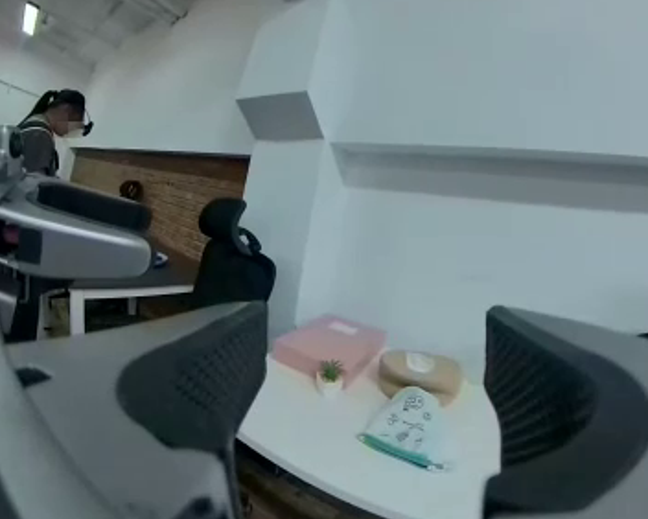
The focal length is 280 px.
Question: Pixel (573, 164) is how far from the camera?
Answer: 660 millimetres

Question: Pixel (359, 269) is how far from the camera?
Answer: 1131 millimetres

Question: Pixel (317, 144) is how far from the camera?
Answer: 1000 millimetres

